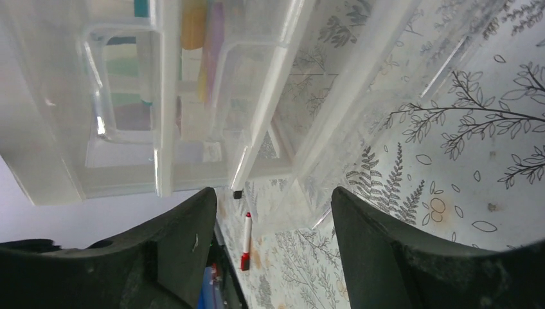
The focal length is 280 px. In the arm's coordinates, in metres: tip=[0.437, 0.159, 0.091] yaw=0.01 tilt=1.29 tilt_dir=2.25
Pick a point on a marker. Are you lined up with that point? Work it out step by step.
Marker: at (245, 261)
Where the gripper would land, going straight down: (390, 183)
Error right in the picture ~ -0.308 m
Error up in the picture ~ -0.162 m
Picture right, in the arm's axes = (cos(yaw), sin(yaw)) = (cos(0.01), sin(0.01)) = (1.000, 0.010)
Picture up, in the arm's axes = (-sin(yaw), cos(yaw)) = (-0.010, 1.000)
Move = error right * picture right + error up * picture up = -0.308 * (1.000, 0.010) + (-0.162) * (-0.010, 1.000) = (-0.306, -0.165) m
Goal = tip + move = (0.437, 0.159) + (-0.306, -0.165) = (0.131, -0.006) m
Distance to move = sqrt((-0.306)**2 + (-0.165)**2) = 0.348 m
Lined up (within 0.02 m)? 0.348 >= 0.02, so no
